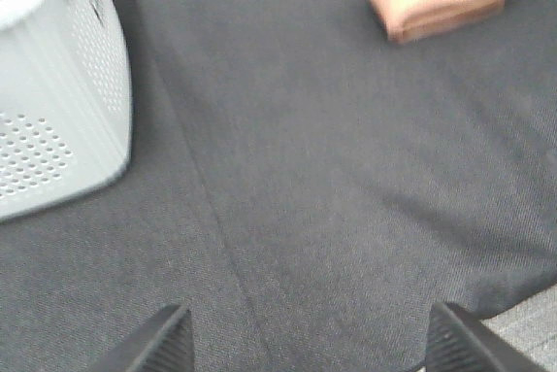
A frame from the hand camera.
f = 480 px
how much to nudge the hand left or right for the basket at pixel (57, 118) Left: 174 mm.
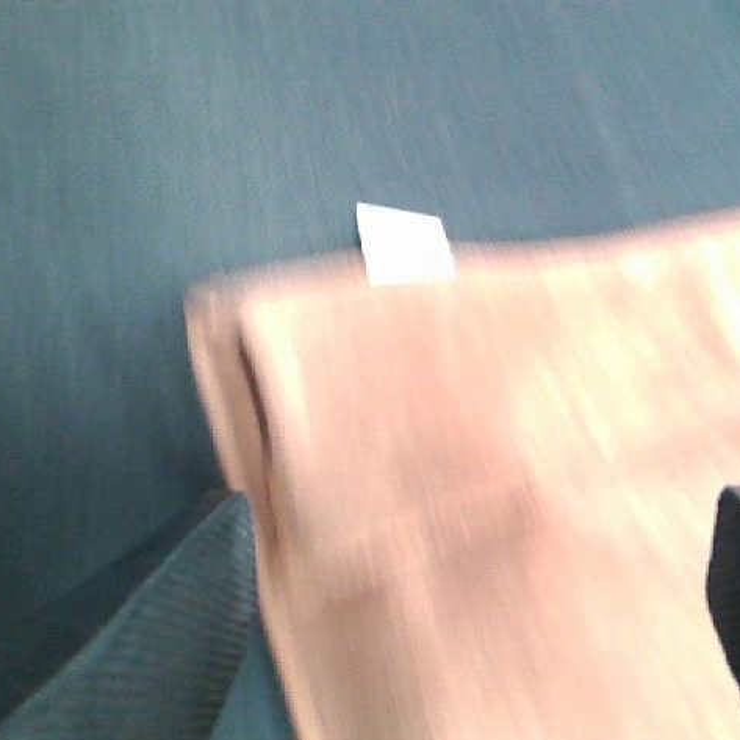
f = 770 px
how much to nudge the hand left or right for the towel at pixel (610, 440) Right: 38 mm.
